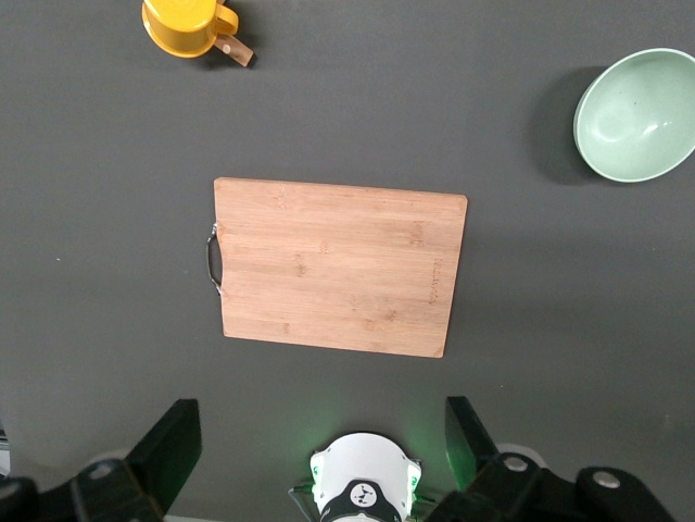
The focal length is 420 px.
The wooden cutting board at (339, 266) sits 577 mm from the camera.
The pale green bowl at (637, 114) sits 487 mm from the camera.
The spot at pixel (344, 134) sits 527 mm from the camera.
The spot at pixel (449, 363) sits 631 mm from the camera.
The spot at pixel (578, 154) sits 512 mm from the camera.
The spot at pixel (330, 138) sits 530 mm from the camera.
